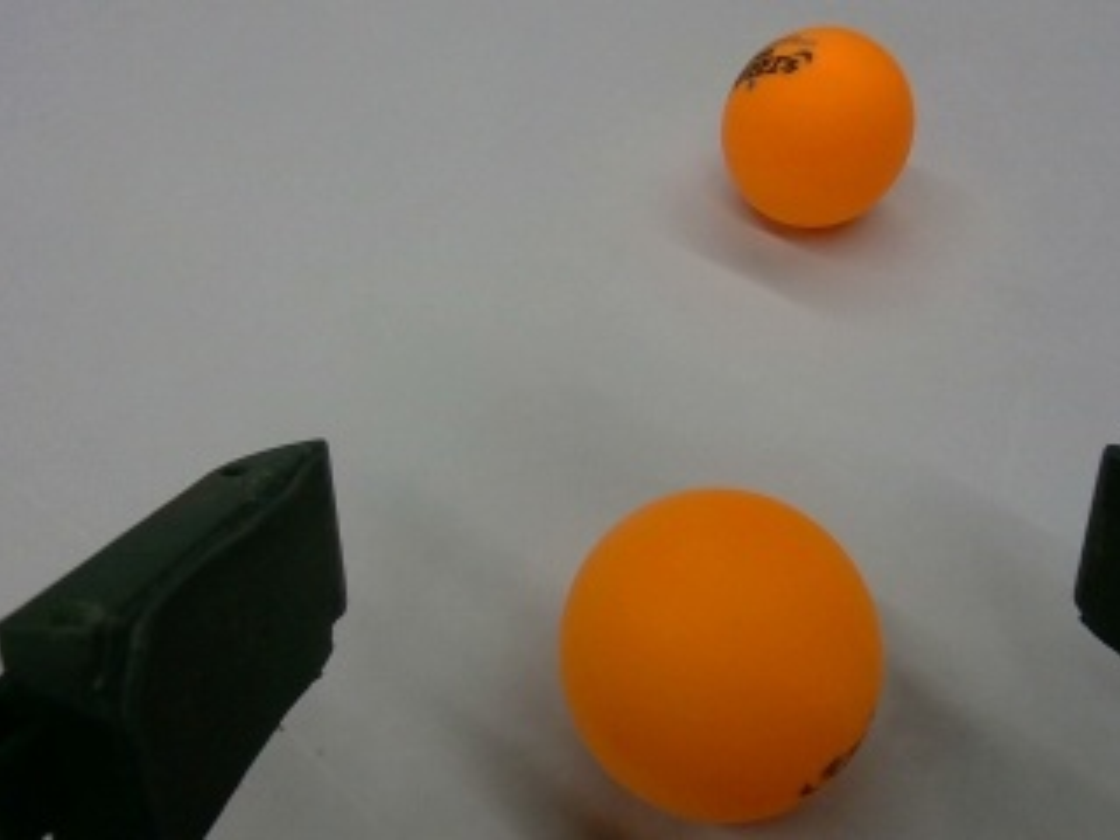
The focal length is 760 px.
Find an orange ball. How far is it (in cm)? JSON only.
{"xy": [719, 621], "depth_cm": 8.3}
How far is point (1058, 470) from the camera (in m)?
0.136
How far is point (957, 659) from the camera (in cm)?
11.6
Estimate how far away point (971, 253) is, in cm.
16.8
